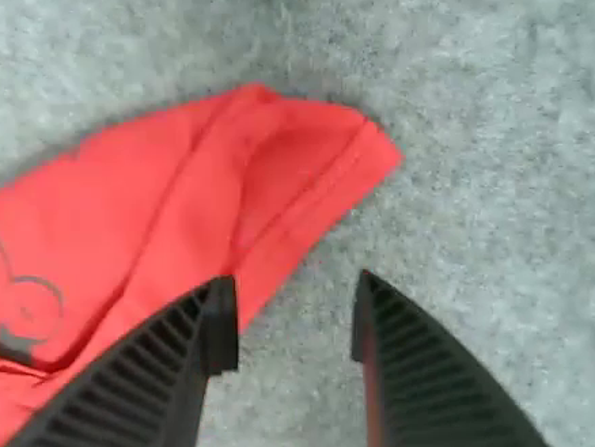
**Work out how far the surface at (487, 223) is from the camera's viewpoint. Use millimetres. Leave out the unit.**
239

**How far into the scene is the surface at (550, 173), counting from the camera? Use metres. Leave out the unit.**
0.236

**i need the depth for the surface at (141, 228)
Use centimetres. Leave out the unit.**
24.0

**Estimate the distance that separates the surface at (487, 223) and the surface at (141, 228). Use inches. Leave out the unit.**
5.3

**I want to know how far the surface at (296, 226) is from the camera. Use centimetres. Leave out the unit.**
23.6

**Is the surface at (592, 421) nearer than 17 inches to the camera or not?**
yes

